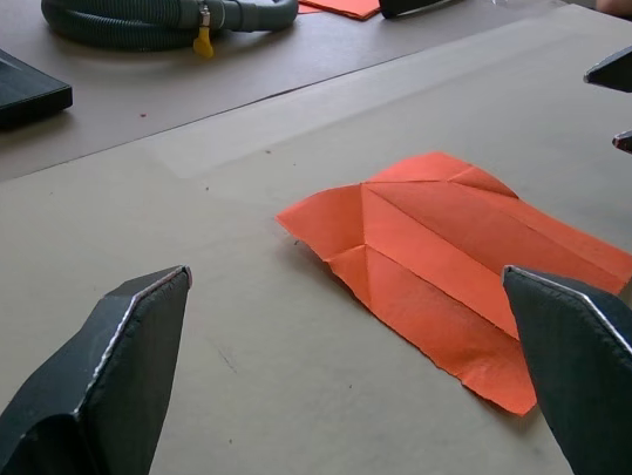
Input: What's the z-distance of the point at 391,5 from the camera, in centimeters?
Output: 50.3 cm.
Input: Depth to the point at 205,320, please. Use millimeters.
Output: 195 mm.
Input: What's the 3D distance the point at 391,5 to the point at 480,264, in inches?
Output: 15.0 in.
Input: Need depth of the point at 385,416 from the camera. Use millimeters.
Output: 168 mm.
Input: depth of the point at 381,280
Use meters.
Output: 0.217 m.
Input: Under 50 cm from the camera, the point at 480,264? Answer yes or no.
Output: Yes.
